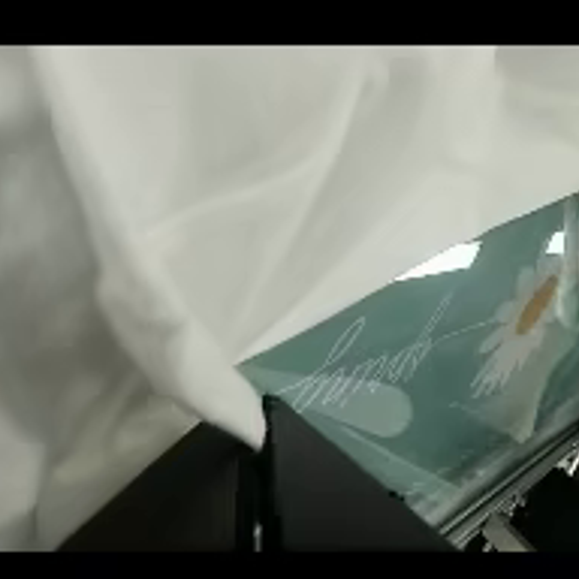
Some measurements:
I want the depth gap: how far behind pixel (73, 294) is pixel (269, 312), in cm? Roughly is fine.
5 cm.
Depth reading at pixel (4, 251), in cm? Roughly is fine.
13 cm.
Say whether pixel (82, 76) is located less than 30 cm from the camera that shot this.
Yes.
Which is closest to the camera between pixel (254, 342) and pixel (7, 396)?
Pixel (7, 396).
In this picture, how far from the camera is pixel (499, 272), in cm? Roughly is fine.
34 cm.
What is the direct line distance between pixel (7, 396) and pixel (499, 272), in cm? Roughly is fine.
25 cm.
